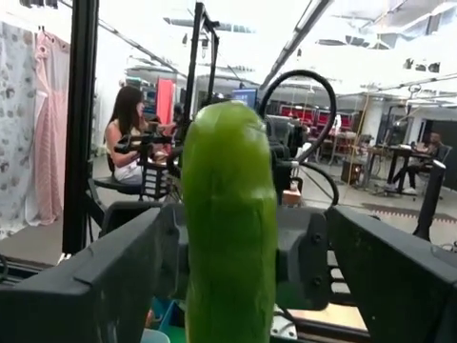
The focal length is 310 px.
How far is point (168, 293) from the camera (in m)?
0.191
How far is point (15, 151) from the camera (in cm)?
269.2
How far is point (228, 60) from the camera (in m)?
4.547
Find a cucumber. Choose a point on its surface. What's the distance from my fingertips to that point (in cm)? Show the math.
Where the fingertips would meet: pixel (246, 223), depth ≈ 10.9 cm
Cucumber: pixel (227, 174), depth ≈ 11.4 cm
Ahead = object depth - fingertip depth = 11.4 - 10.9 = 0.5 cm
Right of the fingertips ≈ -0.6 cm
Down from the fingertips ≈ -1.7 cm
Straight-line distance = sqrt(ahead^2 + right^2 + down^2) = sqrt(0.5^2 + (-0.6)^2 + (-1.7)^2) = 1.9 cm
